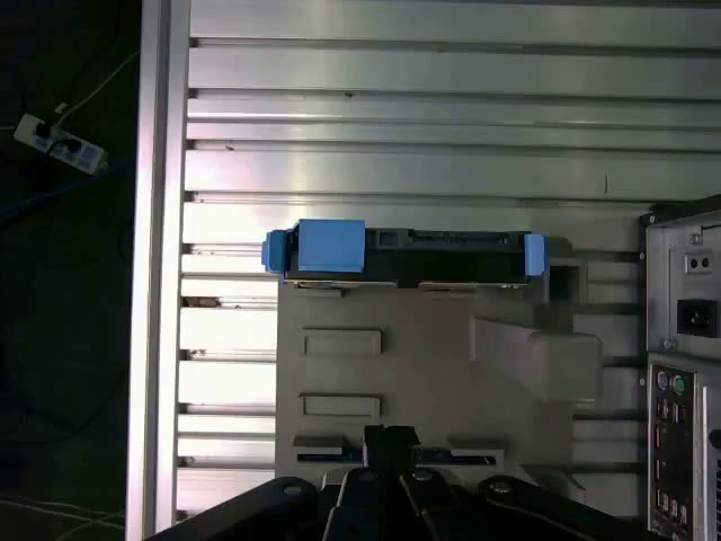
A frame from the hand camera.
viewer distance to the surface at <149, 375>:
33.4 centimeters
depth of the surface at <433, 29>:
34.2 centimeters
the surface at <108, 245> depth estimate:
115.6 centimeters
